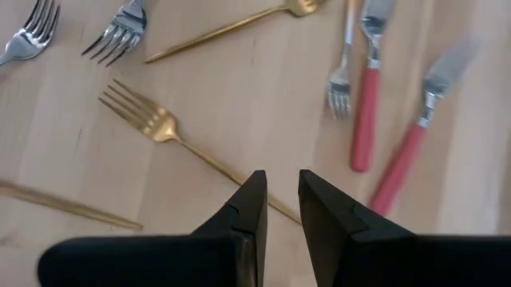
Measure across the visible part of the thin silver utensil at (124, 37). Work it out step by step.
Real size ≈ 2.7 cm
Opposite edges: (109, 25), (134, 46)
Size in pixels = √((134 - 109)² + (46 - 25)²) = 33 px
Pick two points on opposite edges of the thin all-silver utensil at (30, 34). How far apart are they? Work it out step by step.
Real size ≈ 2.4 cm
Opposite edges: (21, 28), (47, 46)
Size in pixels = √((47 - 21)² + (46 - 28)²) = 32 px
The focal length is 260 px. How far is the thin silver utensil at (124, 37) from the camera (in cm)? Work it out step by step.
Depth = focal length × real size / size in pixels = 260 × 2.7 / 33 = 21.3 cm
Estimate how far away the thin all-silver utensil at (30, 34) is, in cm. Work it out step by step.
Depth = focal length × real size / size in pixels = 260 × 2.4 / 32 = 19.5 cm
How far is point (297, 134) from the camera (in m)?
0.24
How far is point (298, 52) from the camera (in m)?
0.24
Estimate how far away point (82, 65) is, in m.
0.21
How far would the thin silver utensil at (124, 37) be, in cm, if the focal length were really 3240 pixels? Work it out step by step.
Depth = focal length × real size / size in pixels = 3240 × 2.7 / 33 = 265.1 cm
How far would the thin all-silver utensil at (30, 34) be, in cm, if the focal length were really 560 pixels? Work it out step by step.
Depth = focal length × real size / size in pixels = 560 × 2.4 / 32 = 42.0 cm
